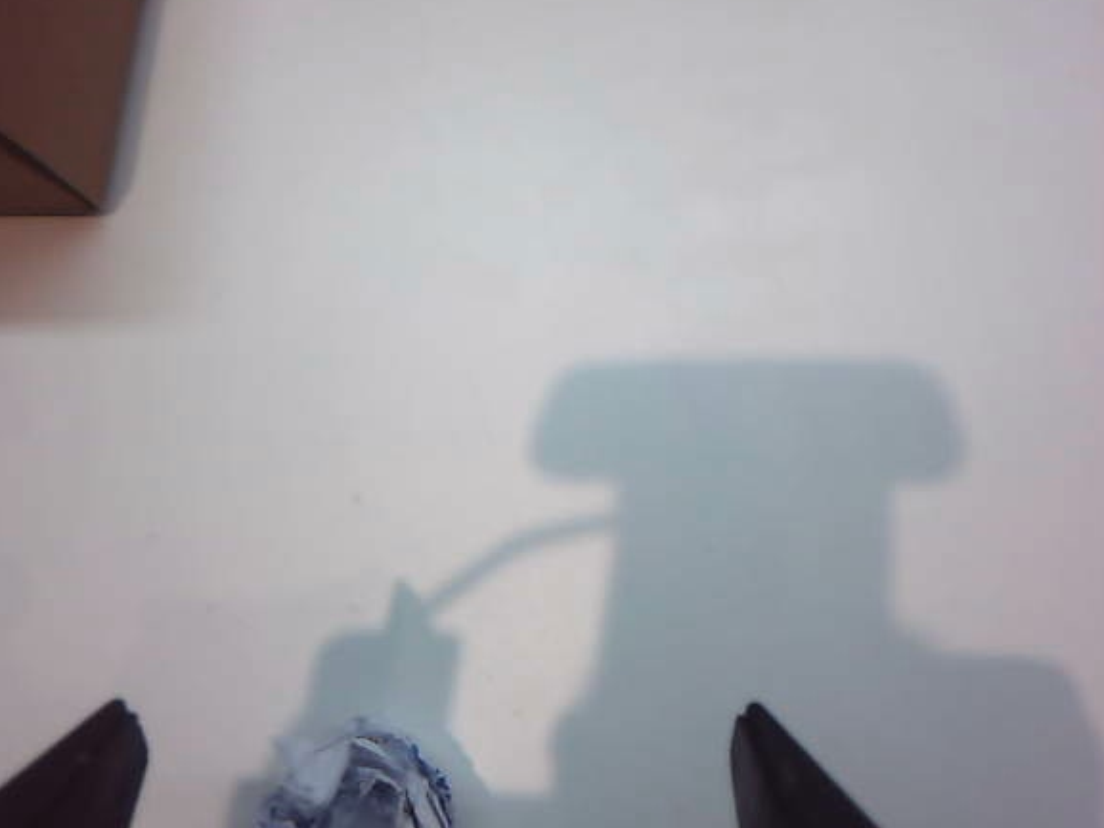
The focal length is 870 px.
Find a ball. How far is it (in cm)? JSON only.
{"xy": [362, 790], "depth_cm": 15.7}
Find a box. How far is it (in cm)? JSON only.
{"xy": [16, 75], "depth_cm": 18.3}
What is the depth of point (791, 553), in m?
0.180
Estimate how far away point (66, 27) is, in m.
0.198
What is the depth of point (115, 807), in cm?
9.0
